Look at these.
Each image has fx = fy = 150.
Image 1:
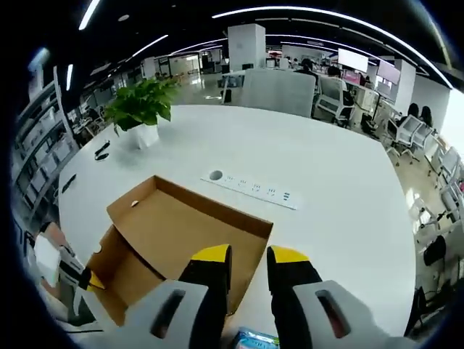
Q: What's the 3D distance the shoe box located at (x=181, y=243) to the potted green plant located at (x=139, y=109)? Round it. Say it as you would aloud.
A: twenty-two inches
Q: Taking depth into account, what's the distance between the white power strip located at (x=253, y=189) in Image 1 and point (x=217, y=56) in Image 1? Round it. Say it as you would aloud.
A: two hundred forty-one inches
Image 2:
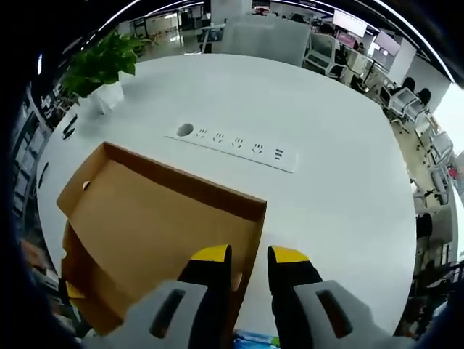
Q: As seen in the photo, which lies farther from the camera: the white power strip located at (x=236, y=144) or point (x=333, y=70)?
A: point (x=333, y=70)
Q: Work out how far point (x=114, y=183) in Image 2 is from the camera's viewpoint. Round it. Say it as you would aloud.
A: seven inches
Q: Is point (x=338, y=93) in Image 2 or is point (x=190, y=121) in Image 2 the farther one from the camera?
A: point (x=338, y=93) in Image 2
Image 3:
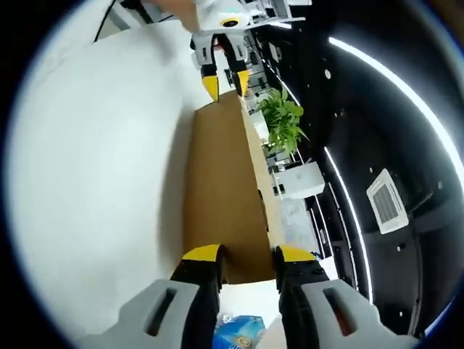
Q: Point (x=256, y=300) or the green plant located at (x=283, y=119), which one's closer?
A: point (x=256, y=300)
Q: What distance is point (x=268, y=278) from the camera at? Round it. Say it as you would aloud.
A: four inches
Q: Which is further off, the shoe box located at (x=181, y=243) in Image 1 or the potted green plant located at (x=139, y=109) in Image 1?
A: the potted green plant
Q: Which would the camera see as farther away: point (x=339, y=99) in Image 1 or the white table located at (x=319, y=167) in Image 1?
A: point (x=339, y=99) in Image 1
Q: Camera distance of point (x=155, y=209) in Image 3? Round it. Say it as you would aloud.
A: five inches
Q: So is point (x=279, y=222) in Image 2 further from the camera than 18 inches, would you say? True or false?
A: false
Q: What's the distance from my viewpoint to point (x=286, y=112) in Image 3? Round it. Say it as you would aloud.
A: twenty-seven inches
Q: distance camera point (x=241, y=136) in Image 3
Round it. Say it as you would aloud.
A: seven inches
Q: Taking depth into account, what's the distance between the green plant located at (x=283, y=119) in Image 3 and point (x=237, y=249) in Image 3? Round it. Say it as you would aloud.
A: twenty-eight inches
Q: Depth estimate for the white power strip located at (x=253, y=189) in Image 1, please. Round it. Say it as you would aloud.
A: sixteen inches
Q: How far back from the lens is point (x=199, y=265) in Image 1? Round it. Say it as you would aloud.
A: three inches
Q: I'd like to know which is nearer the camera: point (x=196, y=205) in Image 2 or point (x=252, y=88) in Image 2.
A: point (x=196, y=205) in Image 2
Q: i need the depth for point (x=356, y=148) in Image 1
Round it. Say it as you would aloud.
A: twenty-two inches
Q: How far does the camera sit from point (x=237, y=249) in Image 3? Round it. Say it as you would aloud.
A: four inches
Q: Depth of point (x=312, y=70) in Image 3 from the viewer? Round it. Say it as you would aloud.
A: one hundred fourteen inches
